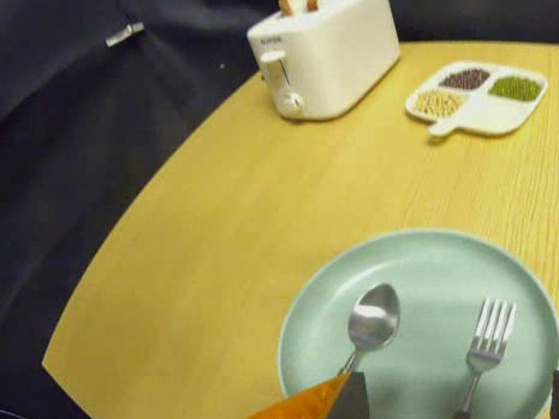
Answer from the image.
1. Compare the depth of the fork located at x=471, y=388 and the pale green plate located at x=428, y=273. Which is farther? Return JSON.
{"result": "pale green plate"}
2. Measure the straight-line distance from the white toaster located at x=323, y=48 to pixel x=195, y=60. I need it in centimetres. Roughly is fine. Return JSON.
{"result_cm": 66}
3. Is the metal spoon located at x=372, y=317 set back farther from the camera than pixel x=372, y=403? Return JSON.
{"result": true}
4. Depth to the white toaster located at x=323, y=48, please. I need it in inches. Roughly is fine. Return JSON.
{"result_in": 18}
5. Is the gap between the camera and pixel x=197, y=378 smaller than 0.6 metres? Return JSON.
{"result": true}
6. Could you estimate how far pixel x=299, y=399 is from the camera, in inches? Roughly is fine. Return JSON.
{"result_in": 5}
